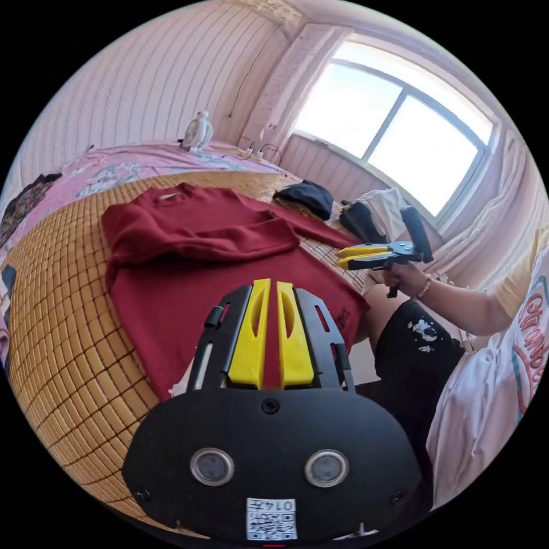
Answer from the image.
Q1. The point at (250, 158) is it farther from camera than the point at (167, 316)? Write 1 for yes and 0 for no.
A1. 1

Q2. Which of the point at (191, 153) and the point at (167, 323) is at the greater distance from the camera?
A2. The point at (191, 153)

Q3. Along the viewing direction, how far away is the point at (194, 325)?
A3. Approximately 19.6 cm

Q4. closer to camera: the point at (397, 285) or the point at (347, 214)?
A4. The point at (397, 285)

